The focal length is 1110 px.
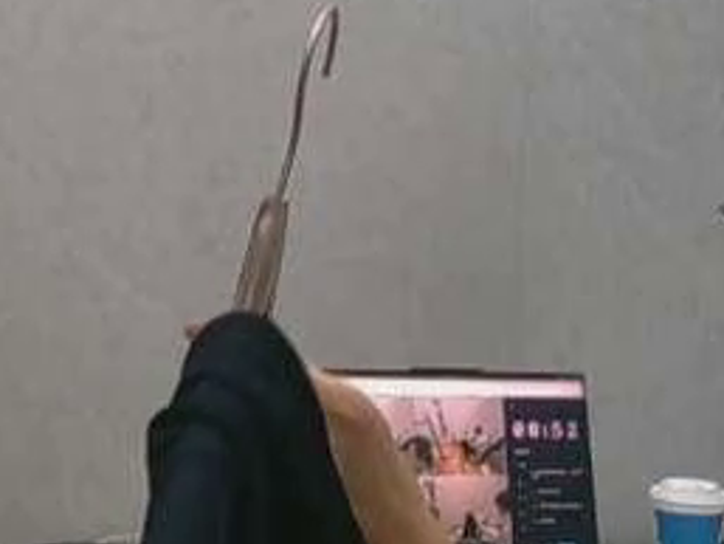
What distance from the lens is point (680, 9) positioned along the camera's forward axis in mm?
1613

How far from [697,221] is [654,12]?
292 millimetres

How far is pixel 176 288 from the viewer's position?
1482mm

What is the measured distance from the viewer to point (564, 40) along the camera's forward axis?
62.36 inches

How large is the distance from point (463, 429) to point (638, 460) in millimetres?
361

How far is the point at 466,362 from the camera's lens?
1.55m

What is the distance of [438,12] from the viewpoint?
155.3 centimetres

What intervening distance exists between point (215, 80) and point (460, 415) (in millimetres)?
553

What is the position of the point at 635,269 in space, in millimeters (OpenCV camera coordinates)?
(368, -2, 1598)

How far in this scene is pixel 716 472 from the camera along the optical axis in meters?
1.62

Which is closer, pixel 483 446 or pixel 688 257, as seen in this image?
pixel 483 446

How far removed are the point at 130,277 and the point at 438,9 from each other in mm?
554

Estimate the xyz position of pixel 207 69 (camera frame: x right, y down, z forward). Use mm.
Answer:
(-212, -274, 1495)

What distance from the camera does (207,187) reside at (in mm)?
1492

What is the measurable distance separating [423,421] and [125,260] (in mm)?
455

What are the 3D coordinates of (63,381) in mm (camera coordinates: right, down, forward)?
(-404, 149, 1452)

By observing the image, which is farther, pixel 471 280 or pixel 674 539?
pixel 471 280

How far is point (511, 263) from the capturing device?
156.6cm

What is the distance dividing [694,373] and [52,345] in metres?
0.89

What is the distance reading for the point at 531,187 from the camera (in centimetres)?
157.3
